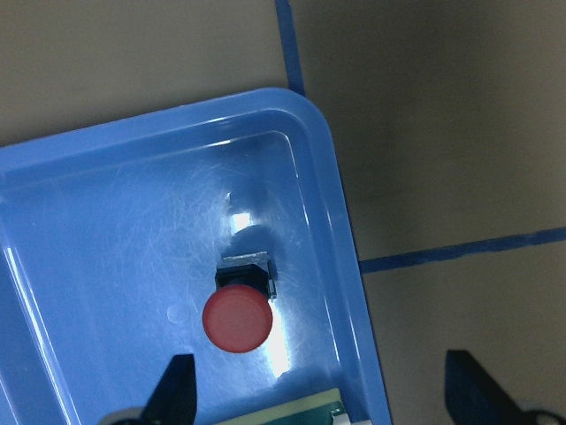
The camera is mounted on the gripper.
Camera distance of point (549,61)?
Roughly 24.6cm
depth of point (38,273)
Roughly 26.7cm
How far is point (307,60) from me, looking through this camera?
Roughly 24.2cm
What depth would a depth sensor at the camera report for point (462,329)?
Roughly 28.0cm
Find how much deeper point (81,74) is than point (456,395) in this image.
Roughly 11.1cm
